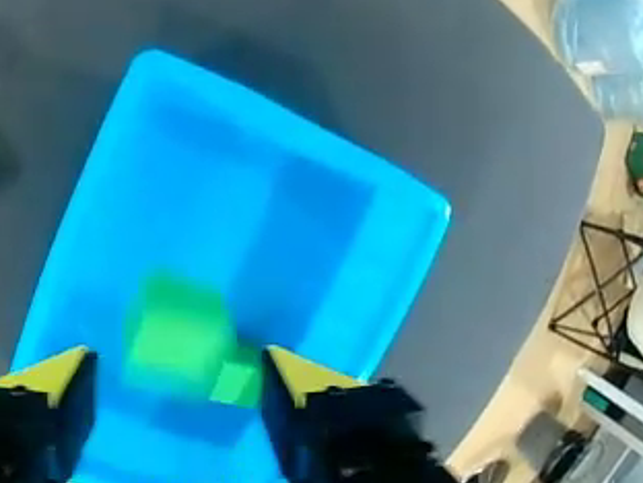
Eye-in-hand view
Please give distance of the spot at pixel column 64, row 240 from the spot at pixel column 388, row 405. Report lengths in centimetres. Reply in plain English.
Looks like 14.7cm.
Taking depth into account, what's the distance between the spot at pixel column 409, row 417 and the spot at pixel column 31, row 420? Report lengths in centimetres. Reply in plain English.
~7.5cm
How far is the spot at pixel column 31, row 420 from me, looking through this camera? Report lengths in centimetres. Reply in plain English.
Approximately 6.6cm.
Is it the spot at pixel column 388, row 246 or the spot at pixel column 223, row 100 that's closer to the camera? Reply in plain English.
The spot at pixel column 223, row 100 is in front.
